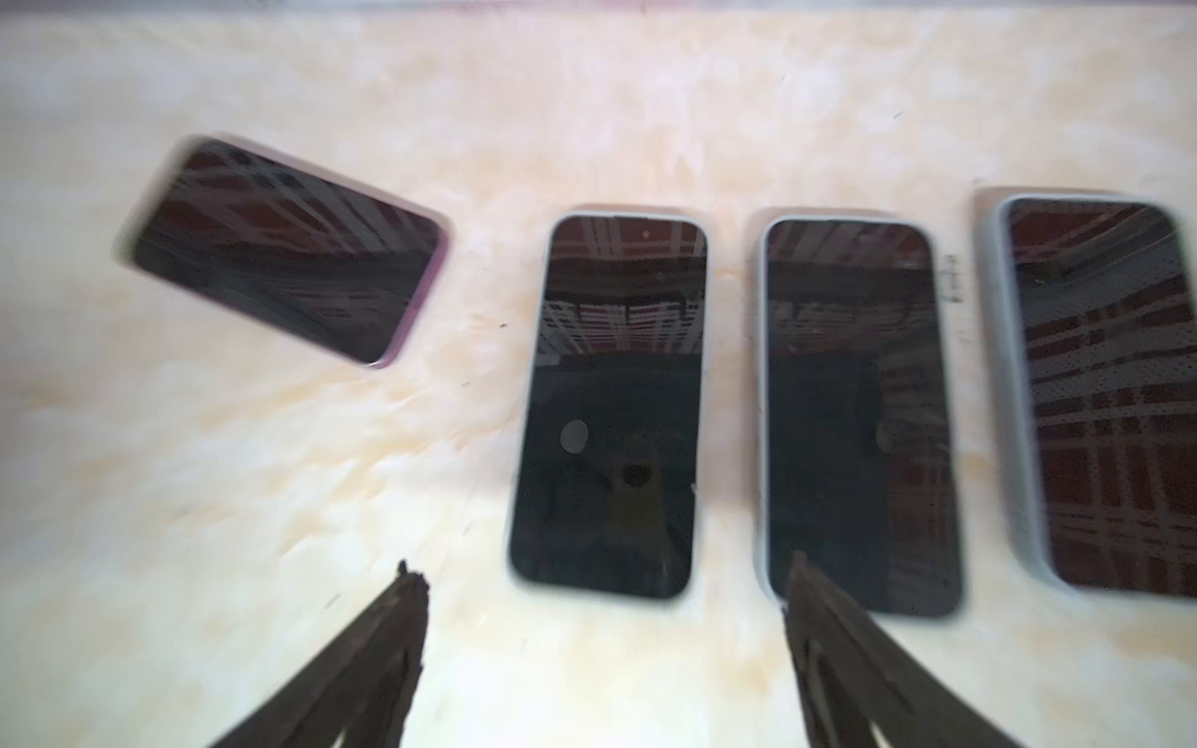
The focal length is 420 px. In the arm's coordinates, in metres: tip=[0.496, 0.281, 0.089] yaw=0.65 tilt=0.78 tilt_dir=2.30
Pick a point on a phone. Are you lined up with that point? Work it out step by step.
Phone: at (600, 531)
Spot straight below the gripper: (616, 566)
Gap right in the picture ≈ -0.005 m
Gap up in the picture ≈ 0.011 m
Picture right, in the arm's axes = (cos(yaw), sin(yaw)) = (cos(0.65), sin(0.65)) = (0.796, 0.605)
Picture up, in the arm's axes = (-sin(yaw), cos(yaw)) = (-0.605, 0.796)
Move = gap right × picture right + gap up × picture up = -0.005 × (0.796, 0.605) + 0.011 × (-0.605, 0.796) = (-0.011, 0.006) m
Target = tip + move = (0.496, 0.281) + (-0.011, 0.006) = (0.485, 0.287) m
Distance to move = √((-0.011)² + 0.006²) = 0.013 m
Lined up (within 0.02 m)? 0.013 < 0.02, so yes
